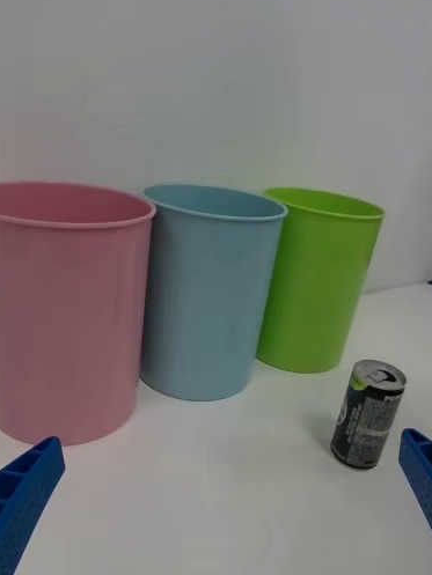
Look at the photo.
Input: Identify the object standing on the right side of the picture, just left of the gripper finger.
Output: It is a small, dark drink can with a silver top.
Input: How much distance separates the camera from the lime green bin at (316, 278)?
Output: 56.2 centimeters.
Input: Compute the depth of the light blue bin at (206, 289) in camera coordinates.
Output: 46.8 centimeters.
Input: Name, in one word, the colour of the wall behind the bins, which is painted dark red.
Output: White
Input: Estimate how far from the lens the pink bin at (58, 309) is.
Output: 38.0 centimeters.
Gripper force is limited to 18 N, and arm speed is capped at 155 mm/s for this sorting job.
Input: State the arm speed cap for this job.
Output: 155 mm/s
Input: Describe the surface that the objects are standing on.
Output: The objects are standing on a smooth white surface.
